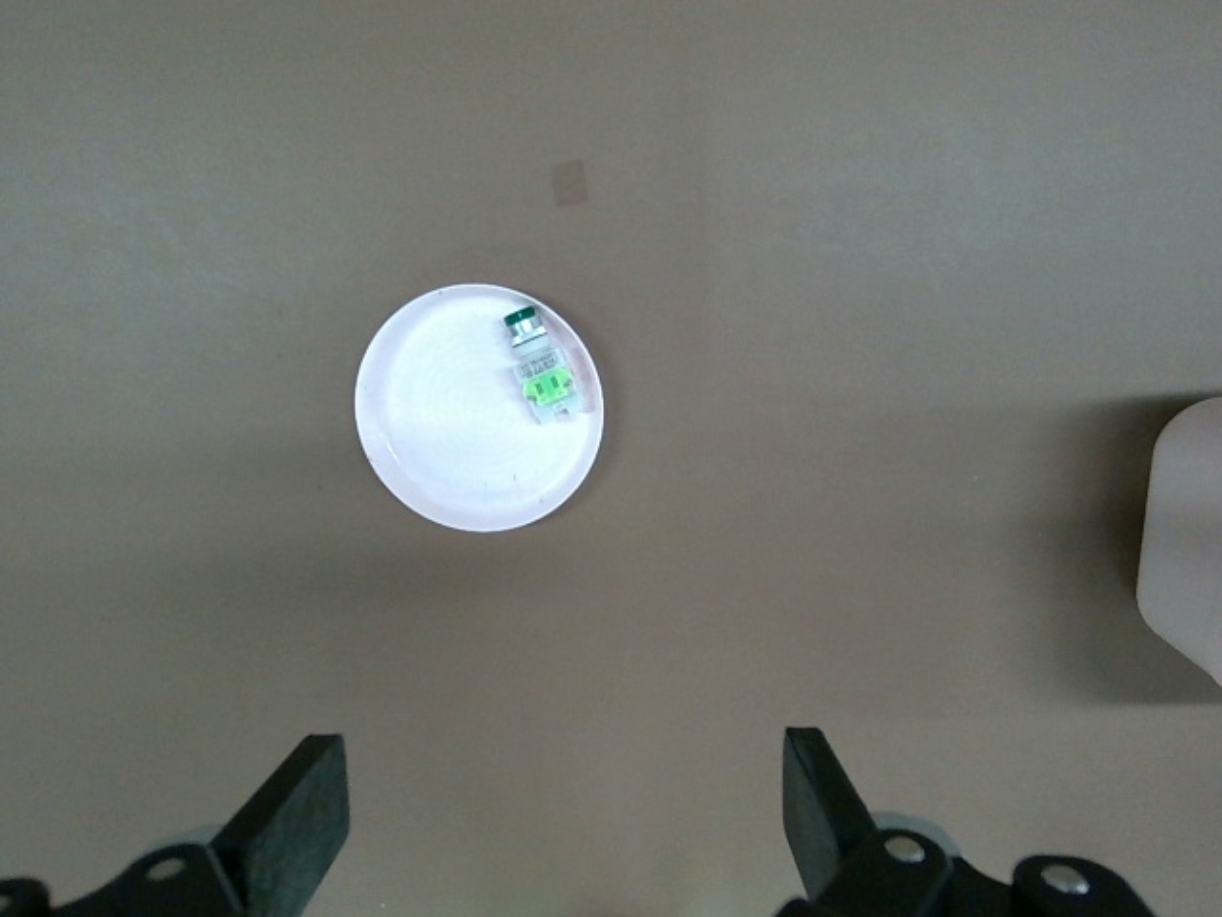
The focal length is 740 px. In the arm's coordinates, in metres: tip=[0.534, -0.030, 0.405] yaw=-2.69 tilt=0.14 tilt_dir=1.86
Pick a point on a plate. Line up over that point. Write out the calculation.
Plate: at (455, 444)
Where the gripper would land: (615, 429)
Error right in the picture ≈ -0.122 m
Error up in the picture ≈ -0.010 m
Picture right, in the arm's axes = (cos(yaw), sin(yaw)) = (cos(-2.69), sin(-2.69)) = (-0.900, -0.436)
Picture up, in the arm's axes = (-sin(yaw), cos(yaw)) = (0.436, -0.900)
Move = error right * picture right + error up * picture up = -0.122 * (-0.900, -0.436) + (-0.010) * (0.436, -0.900) = (0.105, 0.062) m
Goal = tip + move = (0.534, -0.030) + (0.105, 0.062) = (0.639, 0.032) m
Distance to move = sqrt(0.105^2 + 0.062^2) = 0.122 m
Lined up to begin with (within 0.02 m)? 0.122 >= 0.02, so no
